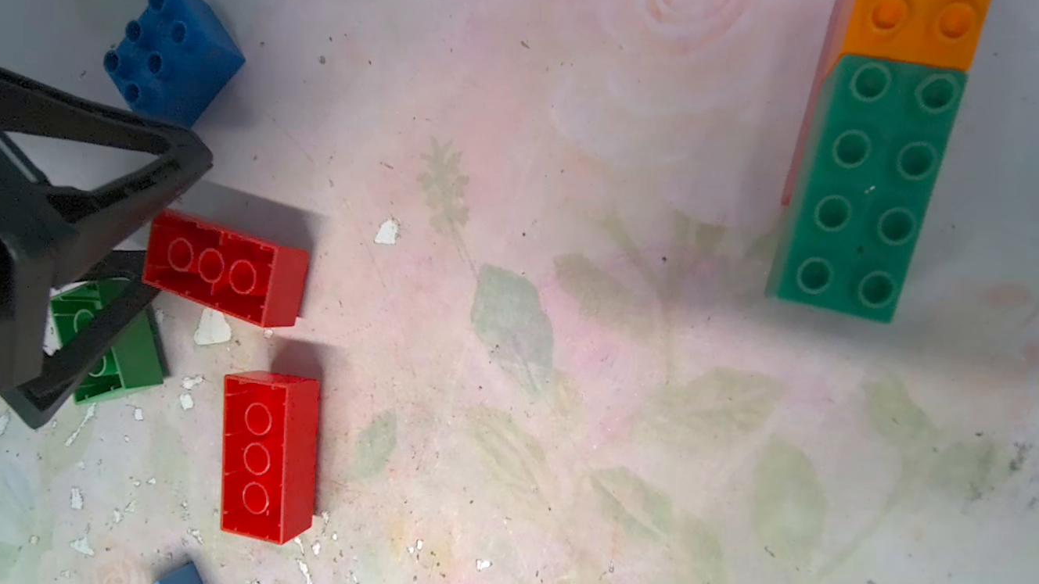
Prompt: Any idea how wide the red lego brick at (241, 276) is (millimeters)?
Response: approx. 31 mm

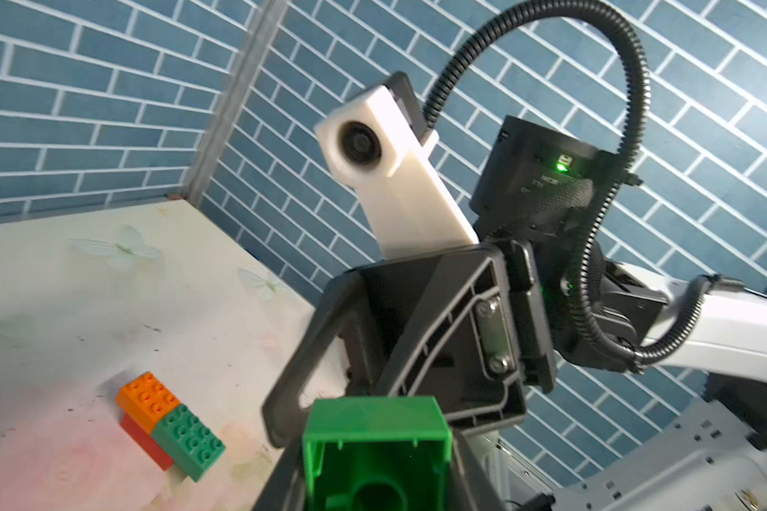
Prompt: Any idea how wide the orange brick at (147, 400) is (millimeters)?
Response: approx. 46 mm

